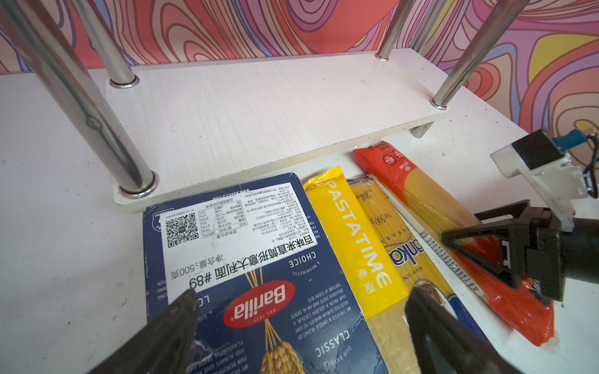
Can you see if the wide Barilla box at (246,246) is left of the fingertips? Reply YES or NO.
YES
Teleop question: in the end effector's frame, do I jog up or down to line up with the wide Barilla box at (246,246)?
Down.
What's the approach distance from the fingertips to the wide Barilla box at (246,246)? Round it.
Approximately 7 cm.
